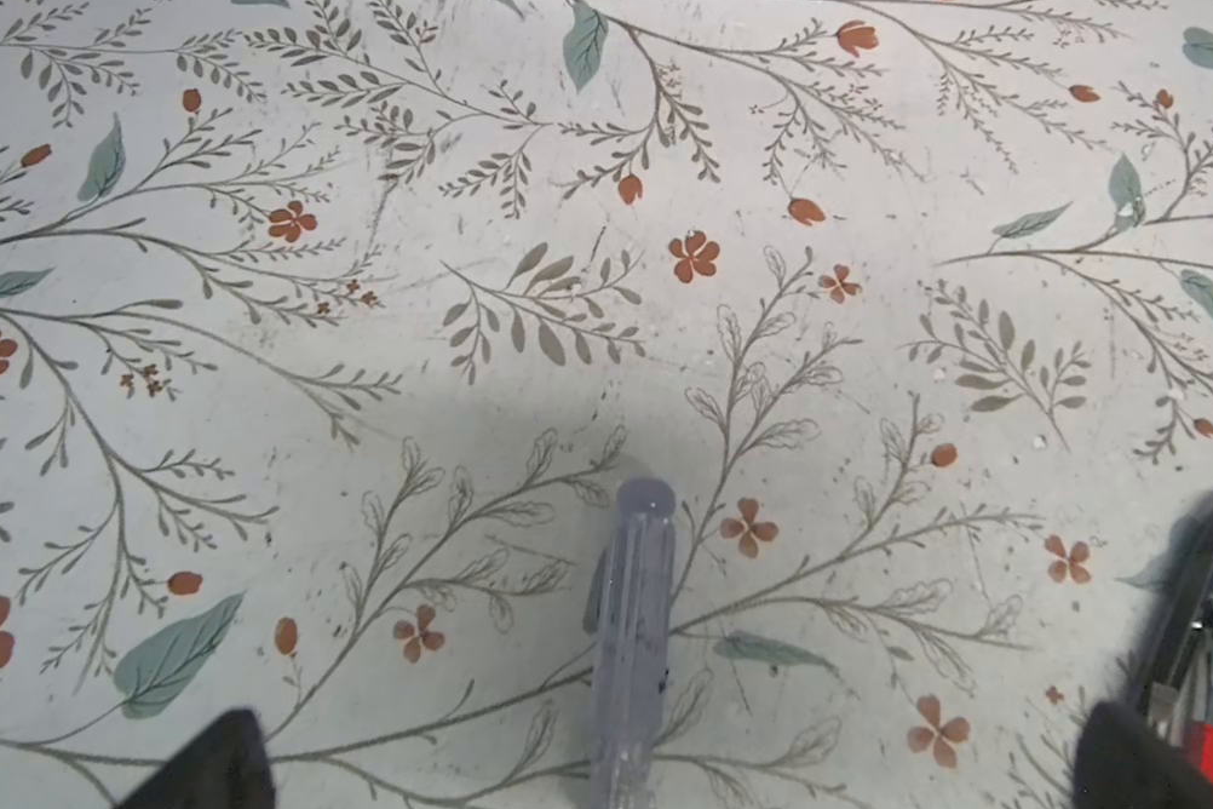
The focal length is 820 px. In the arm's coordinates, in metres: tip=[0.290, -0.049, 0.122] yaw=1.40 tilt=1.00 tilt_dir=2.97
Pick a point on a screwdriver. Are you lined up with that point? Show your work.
Screwdriver: at (639, 557)
Going straight down, the gripper lands at: (664, 786)
Offset right in the picture: about -0.006 m
Offset up in the picture: about 0.048 m
Picture right, in the arm's axes = (cos(yaw), sin(yaw)) = (cos(1.40), sin(1.40)) = (0.170, 0.985)
Picture up, in the arm's axes = (-sin(yaw), cos(yaw)) = (-0.985, 0.170)
Move = offset right * picture right + offset up * picture up = -0.006 * (0.170, 0.985) + 0.048 * (-0.985, 0.170) = (-0.048, 0.002) m
Target = tip + move = (0.290, -0.049) + (-0.048, 0.002) = (0.242, -0.047) m
Distance to move = sqrt((-0.048)^2 + 0.002^2) = 0.048 m
Lined up (within 0.02 m)? 0.048 >= 0.02, so no
